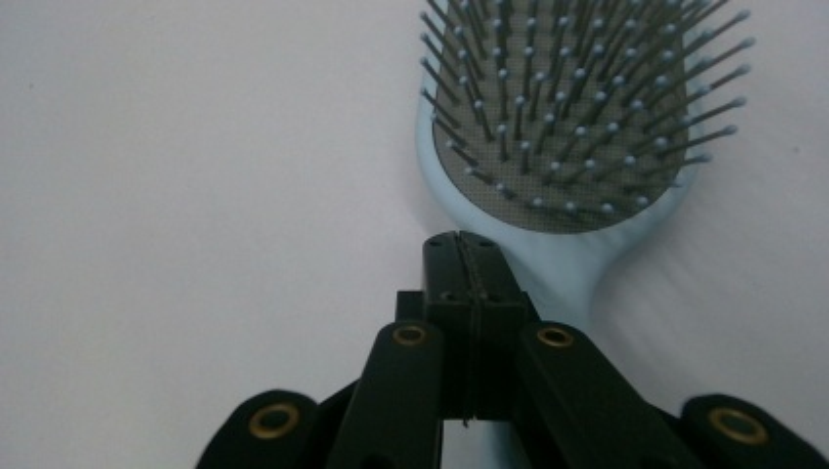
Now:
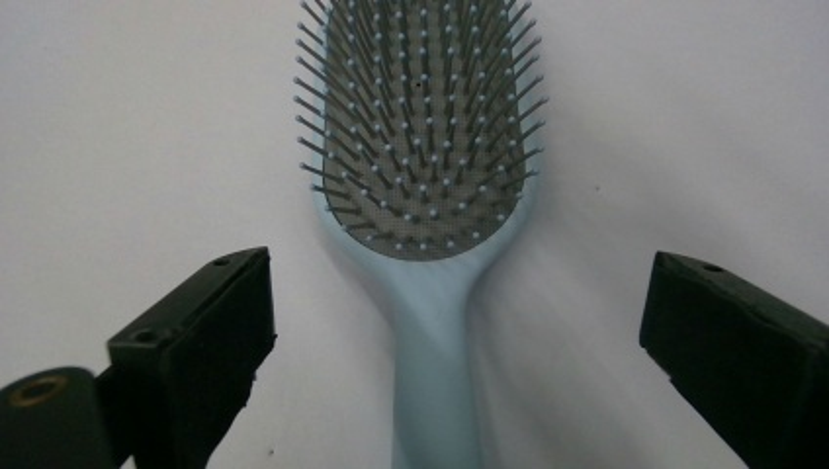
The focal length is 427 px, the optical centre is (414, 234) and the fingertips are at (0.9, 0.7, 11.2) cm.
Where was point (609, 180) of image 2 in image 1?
[809, 142]
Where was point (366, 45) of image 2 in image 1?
out of view
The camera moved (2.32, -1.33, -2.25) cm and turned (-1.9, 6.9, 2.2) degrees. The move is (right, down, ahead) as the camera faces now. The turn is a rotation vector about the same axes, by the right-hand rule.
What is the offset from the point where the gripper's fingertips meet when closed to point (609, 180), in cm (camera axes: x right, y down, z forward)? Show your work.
Same point in image 1: (809, 142)
Lens distortion: small
With the camera's turn undone = (809, 142) rotated by (1.9, -6.9, -2.2) degrees = (722, 124)
Parallax in x = 722 - 609 = 113 px
Pixels from centre = 722 - 414 = 308 px
Depth = (focal length × move right - pixels from centre × move ahead) / parallax = (427 × 2.32 - 308 × (-2.25)) / 113 = (990.64 - (-693)) / 113 = 1683.64 / 113 = 14.9 cm
Right of the camera = (x - centre x) × depth / focal length = (609 - 414) × 14.9 / 427 = 6.8 cm
Down from the camera = (y - centre y) × depth / focal length = (180 - 234) × 14.9 / 427 = -1.9 cm
Offset = (right, down, depth) - fingertips = (6.8, -1.9, 14.9) - (0.9, 0.7, 11.2) = (5.9, -2.6, 3.7) cm
Between the fingers? no
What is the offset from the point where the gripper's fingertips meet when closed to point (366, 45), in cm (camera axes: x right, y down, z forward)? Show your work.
Same point in image 1: out of view, so can't triangulate
Depth by eye ≈ 12.4 cm
Right of the camera = (x - centre x) × depth / focal length = (366 - 414) × 12.4 / 427 = -1.4 cm
Down from the camera = (y - centre y) × depth / focal length = (45 - 234) × 12.4 / 427 = -5.5 cm
Offset = (right, down, depth) - fingertips = (-1.4, -5.5, 12.4) - (0.9, 0.7, 11.2) = (-2.3, -6.2, 1.2) cm
Between the fingers? no
